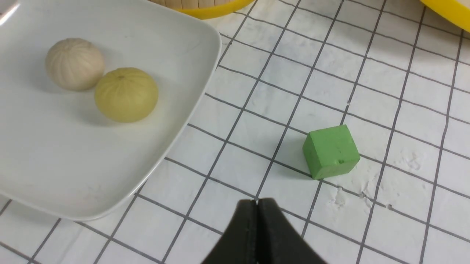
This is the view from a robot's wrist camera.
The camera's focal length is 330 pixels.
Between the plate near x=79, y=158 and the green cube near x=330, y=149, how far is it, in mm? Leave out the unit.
229
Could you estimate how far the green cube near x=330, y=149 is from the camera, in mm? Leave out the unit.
285
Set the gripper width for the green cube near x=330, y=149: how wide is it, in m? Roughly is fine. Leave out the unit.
0.05
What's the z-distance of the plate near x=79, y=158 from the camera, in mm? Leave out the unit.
311
